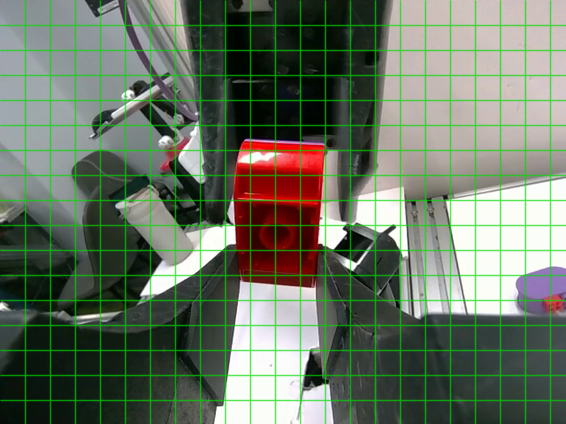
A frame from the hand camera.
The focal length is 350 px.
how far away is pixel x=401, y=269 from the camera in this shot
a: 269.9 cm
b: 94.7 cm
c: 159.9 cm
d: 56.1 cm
d
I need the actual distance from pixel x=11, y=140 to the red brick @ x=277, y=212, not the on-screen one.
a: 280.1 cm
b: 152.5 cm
a
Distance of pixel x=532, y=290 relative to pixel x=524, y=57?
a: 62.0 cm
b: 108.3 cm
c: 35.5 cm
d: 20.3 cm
c
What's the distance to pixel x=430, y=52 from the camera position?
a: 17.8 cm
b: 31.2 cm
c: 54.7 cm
c
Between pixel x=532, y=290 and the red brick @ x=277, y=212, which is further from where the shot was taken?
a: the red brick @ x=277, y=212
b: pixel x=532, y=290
b
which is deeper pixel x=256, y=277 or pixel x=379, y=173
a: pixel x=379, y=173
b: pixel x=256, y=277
a
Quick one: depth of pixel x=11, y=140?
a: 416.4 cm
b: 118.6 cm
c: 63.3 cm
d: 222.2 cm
d
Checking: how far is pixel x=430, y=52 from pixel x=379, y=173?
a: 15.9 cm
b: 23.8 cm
b
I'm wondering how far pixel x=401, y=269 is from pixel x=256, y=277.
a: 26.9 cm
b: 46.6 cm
b
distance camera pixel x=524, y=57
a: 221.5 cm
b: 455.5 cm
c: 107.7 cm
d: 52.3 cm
d
